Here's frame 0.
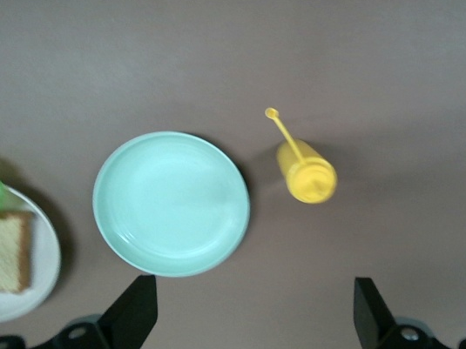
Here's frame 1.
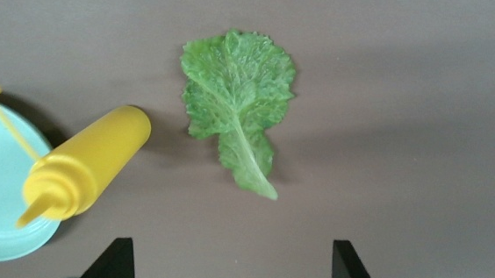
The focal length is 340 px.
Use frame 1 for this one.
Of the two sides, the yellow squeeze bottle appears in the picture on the left.
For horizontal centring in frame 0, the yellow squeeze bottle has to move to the left.
